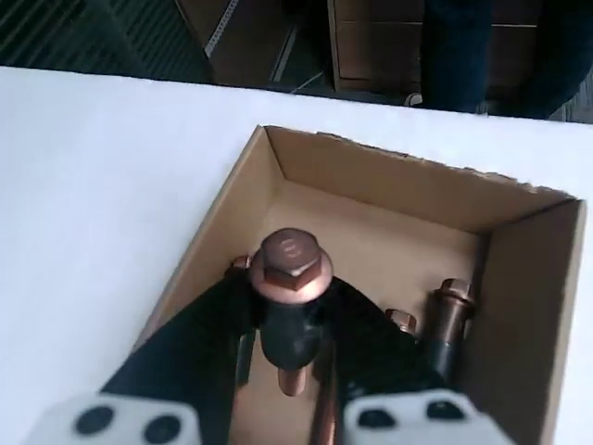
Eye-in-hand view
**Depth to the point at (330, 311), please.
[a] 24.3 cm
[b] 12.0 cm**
b

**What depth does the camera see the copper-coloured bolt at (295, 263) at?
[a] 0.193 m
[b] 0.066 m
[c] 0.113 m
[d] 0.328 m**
c

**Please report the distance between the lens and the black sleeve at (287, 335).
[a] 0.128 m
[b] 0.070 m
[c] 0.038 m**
a

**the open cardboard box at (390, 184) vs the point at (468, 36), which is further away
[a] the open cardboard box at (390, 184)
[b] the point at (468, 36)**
b

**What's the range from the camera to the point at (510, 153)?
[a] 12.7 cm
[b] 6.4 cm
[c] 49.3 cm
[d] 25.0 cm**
d

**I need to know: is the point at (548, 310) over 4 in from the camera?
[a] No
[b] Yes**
b

